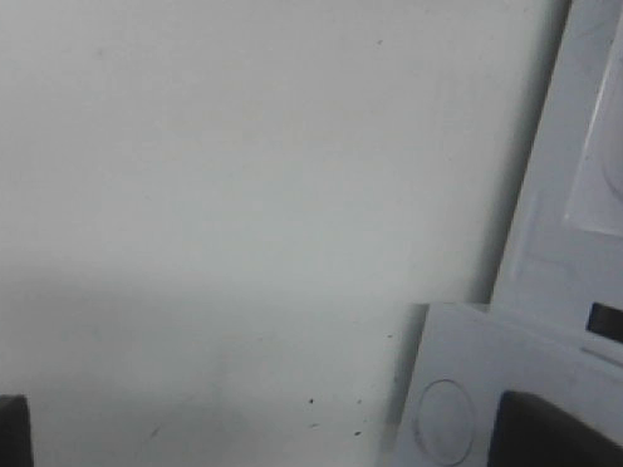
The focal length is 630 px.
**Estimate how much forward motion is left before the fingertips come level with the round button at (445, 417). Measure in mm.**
131

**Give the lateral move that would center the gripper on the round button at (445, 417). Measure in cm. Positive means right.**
+8.2

